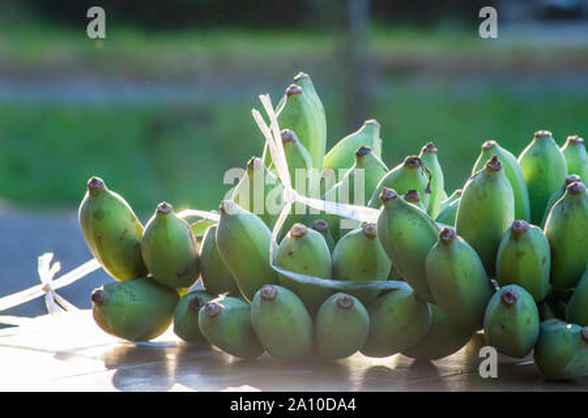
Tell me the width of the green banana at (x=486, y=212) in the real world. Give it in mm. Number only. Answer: 47
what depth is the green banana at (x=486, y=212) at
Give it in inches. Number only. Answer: 47.1
